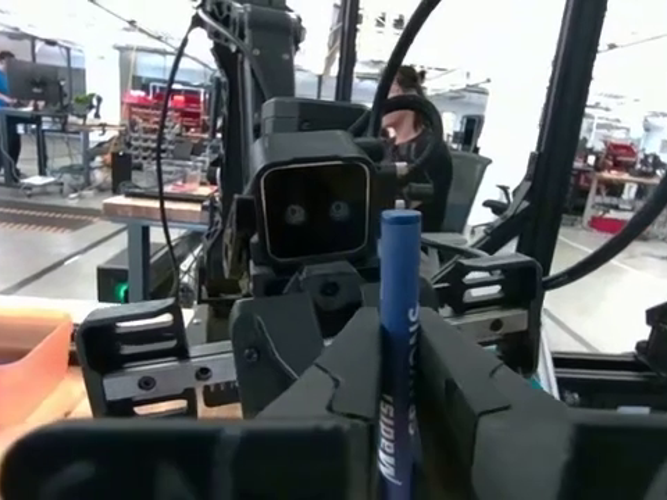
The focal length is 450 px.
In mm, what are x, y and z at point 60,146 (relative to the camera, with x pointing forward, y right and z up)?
(5147, -3032, 1152)

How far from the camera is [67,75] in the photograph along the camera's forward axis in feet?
15.279

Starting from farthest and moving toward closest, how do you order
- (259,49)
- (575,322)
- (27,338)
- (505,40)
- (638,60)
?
(638,60) → (505,40) → (575,322) → (27,338) → (259,49)

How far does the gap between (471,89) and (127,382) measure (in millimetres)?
4587

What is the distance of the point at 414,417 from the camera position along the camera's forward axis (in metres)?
0.095

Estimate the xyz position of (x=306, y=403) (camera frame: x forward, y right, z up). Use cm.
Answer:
(6.2, -0.4, -2.1)

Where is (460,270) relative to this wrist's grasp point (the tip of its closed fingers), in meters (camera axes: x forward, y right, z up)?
(0.084, 0.039, 0.011)

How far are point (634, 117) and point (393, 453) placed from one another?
5.464 meters

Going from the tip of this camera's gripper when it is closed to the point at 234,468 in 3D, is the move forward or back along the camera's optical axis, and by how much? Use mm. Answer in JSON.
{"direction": "back", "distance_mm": 74}

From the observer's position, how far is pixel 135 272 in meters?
1.611

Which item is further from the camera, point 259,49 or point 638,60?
point 638,60

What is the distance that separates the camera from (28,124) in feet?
16.006

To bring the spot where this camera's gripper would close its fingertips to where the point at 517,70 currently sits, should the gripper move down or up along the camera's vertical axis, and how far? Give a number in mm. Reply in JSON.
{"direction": "up", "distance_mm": 1620}

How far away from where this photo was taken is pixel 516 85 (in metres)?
3.943

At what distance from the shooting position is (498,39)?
12.923 feet

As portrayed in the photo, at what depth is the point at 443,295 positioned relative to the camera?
0.195 m

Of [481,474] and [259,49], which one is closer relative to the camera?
[481,474]

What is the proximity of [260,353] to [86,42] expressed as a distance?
5429 millimetres

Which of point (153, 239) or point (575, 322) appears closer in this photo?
point (153, 239)

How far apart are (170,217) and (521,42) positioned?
3.608m

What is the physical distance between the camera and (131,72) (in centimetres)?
459.5

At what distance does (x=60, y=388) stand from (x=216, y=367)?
0.415m

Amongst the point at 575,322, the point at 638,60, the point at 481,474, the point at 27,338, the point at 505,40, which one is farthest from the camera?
the point at 638,60

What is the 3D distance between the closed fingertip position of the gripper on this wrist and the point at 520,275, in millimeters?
108

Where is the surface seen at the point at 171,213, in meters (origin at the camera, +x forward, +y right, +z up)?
(1.534, -0.539, 0.123)

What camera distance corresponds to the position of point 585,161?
4.644 metres

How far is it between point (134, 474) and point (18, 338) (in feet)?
1.939
